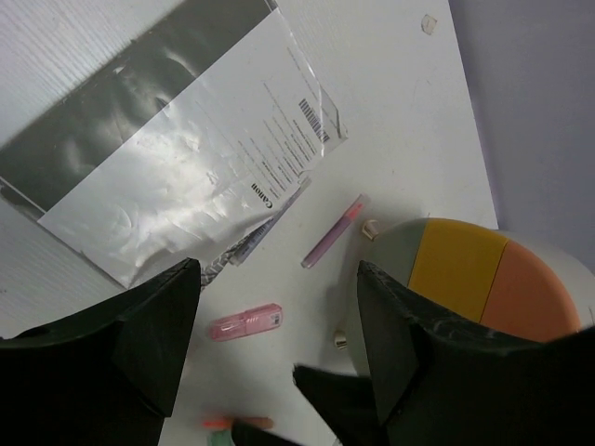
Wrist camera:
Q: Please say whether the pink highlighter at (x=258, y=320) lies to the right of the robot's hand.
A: no
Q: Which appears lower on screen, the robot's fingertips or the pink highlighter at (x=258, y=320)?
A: In the frame, the pink highlighter at (x=258, y=320) appears lower than the robot's fingertips.
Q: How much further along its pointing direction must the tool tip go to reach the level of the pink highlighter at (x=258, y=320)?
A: The pink highlighter at (x=258, y=320) is 9.4 cm ahead.
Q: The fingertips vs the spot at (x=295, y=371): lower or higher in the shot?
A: In the shot, the fingertips appear higher than the spot at (x=295, y=371).
